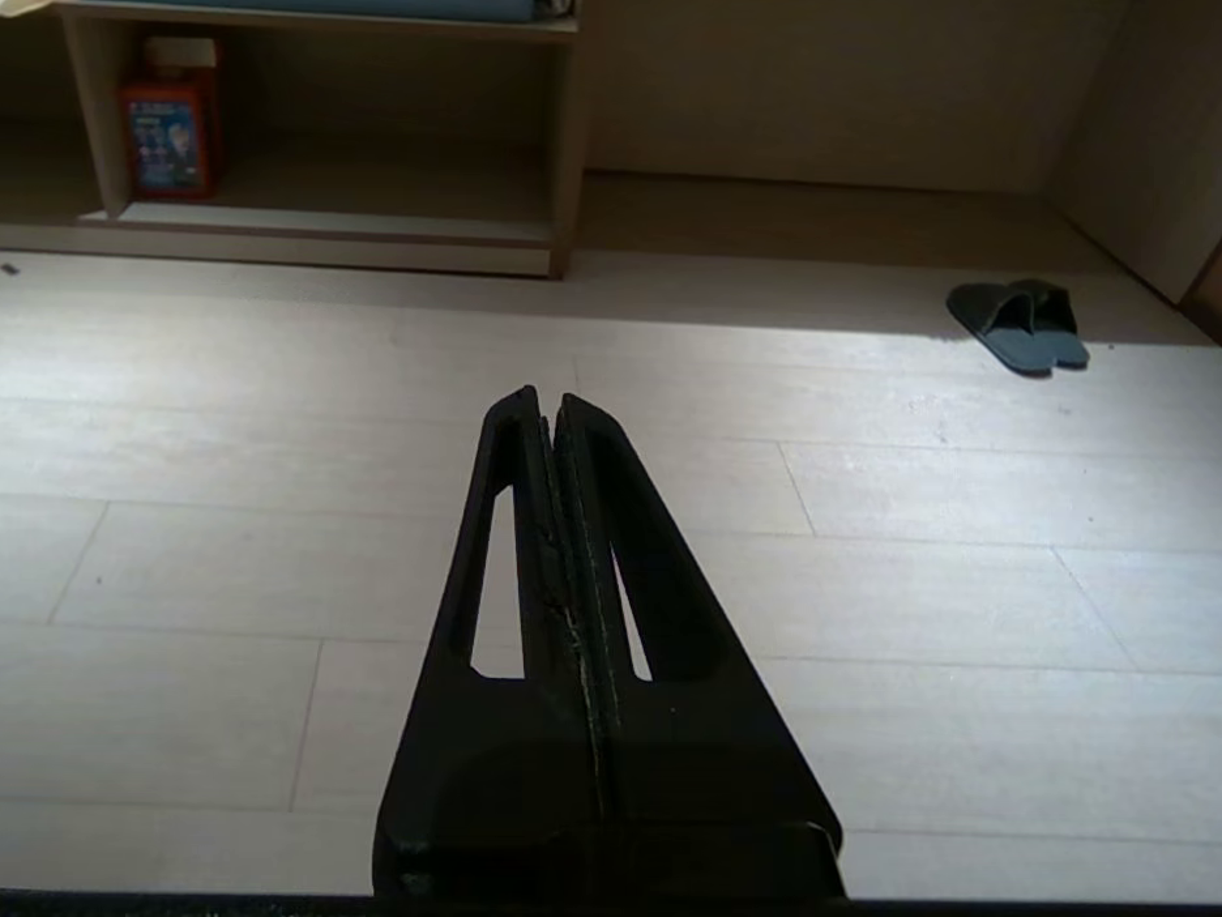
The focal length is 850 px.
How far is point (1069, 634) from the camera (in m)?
0.977
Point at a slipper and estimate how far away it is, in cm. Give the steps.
Location: (987, 305)
Edges: (970, 284), (1054, 364)
Size in the image = √((1054 − 970)² + (364 − 284)²) = 116 px
Real size ≈ 21.0 cm
Distance = focal length × real size ÷ size in the image = 850 × 21.0 ÷ 116 = 153.9 cm
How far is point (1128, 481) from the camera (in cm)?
119.8
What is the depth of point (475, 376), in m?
1.305
